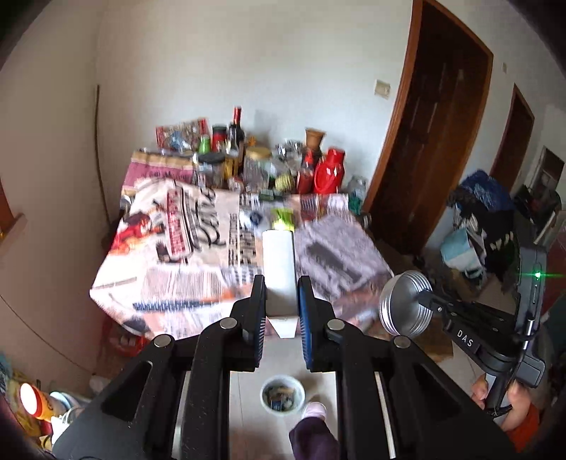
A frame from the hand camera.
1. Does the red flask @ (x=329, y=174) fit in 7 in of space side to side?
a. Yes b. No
a
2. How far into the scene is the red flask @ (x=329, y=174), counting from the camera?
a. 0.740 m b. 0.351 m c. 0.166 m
a
